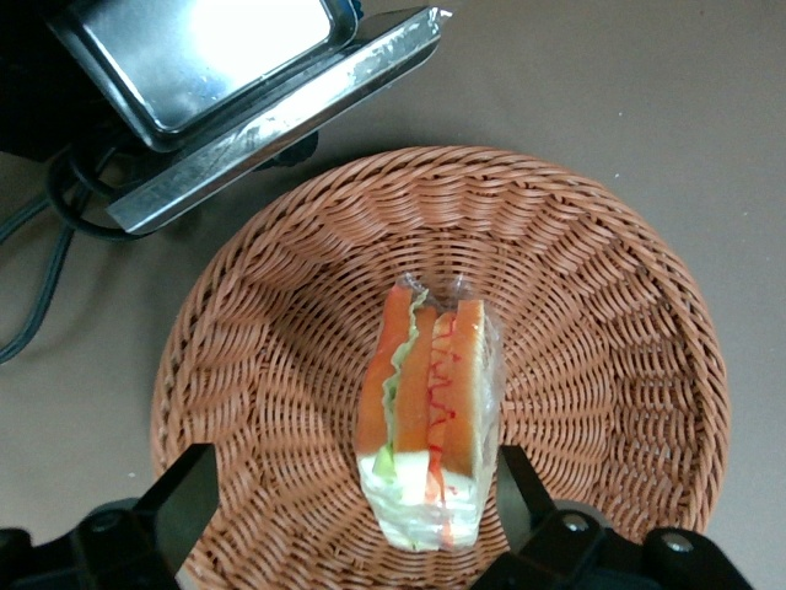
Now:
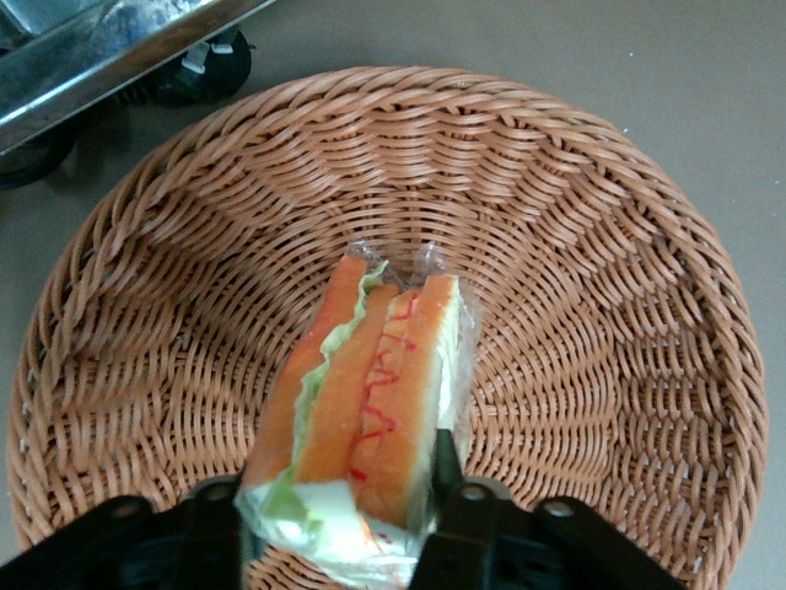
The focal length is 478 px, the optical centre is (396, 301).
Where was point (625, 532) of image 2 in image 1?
[622, 503]
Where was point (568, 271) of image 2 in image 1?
[570, 292]
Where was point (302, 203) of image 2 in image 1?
[358, 243]
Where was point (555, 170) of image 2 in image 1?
[558, 217]
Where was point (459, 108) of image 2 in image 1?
[483, 176]
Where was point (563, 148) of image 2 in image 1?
[563, 202]
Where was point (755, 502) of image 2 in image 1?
[721, 475]
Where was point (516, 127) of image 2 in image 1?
[526, 188]
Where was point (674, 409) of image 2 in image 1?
[658, 403]
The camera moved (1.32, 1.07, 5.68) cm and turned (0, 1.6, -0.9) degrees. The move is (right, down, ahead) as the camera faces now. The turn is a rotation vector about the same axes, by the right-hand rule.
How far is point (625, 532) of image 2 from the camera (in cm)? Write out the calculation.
In image 1: (622, 503)
Lens distortion: small
Without the rotation = (622, 503) rotated by (0, -1.6, 0.9) degrees = (603, 504)
Parallax in y = 504 − 532 = -28 px
Pixels from centre = 504 − 301 = 203 px
Depth = (focal length × move down − pixels from centre × move ahead) ÷ parallax = (478 × 1.07 − 203 × 5.68) ÷ (-28) = (511.46 − 1153.04) ÷ (-28) = -641.58 ÷ (-28) = 22.9 cm
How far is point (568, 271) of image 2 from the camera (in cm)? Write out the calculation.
In image 1: (570, 292)
Lens distortion: small
Without the rotation = (570, 292) rotated by (0, -1.6, 0.9) degrees = (555, 295)
Parallax in y = 295 − 271 = 24 px
Pixels from centre = 295 − 301 = -6 px
Depth = (focal length × move down − pixels from centre × move ahead) ÷ parallax = (478 × 1.07 − (-6) × 5.68) ÷ 24 = (511.46 − (-34.08)) ÷ 24 = 545.54 ÷ 24 = 22.7 cm
